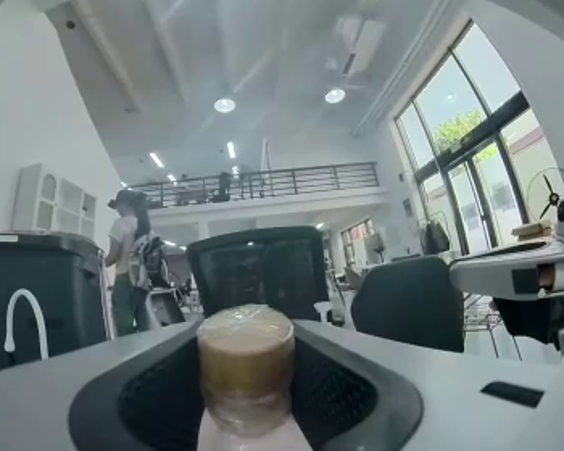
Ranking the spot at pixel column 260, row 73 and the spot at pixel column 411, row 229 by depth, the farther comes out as the spot at pixel column 411, row 229.
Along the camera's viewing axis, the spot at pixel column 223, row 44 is 4.4 m out.
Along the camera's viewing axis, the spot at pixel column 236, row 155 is 7.5 m out.
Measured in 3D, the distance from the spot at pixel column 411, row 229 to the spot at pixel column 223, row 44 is 6.5 m.
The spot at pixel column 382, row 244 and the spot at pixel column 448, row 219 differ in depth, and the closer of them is the spot at pixel column 448, row 219.
